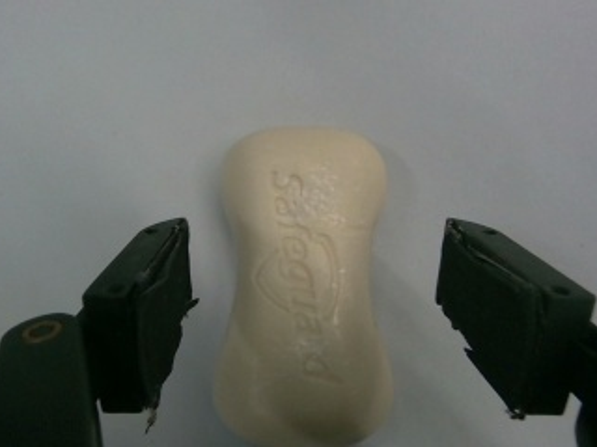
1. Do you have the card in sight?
no
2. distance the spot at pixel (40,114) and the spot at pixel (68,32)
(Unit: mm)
34 mm
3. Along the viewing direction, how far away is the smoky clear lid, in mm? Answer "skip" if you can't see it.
skip
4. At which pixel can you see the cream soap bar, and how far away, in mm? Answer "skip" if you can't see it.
(306,287), 108 mm
